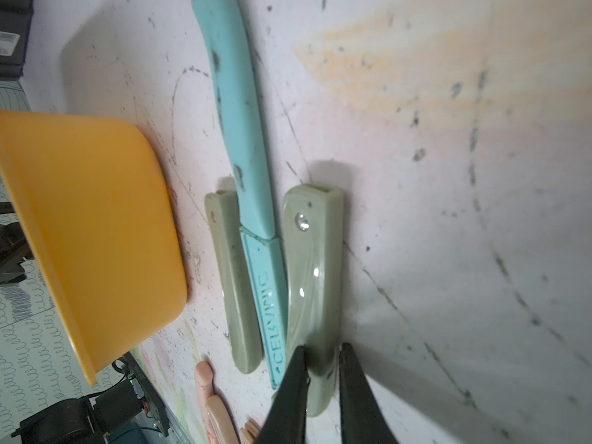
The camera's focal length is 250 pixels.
From the tips of the fingers, how far forward along the approach axis is the teal open knife @ (237,115) (cm)? Format: JSON Answer: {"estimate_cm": 3}
Is the gripper more to the left than the teal open knife @ (237,115) is? Format: JSON Answer: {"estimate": false}
what move, relative to the hand itself, reaches the folded grey-green knife @ (315,269)
I need it in cm. Format: JSON Positive means right and down and forward. Answer: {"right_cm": 0, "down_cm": -4, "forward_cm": 0}
The teal open knife @ (237,115): how far above or below the gripper axis, as the wrist camera sees it (cm)? Format: JSON Positive means down. Answer: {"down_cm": -8}
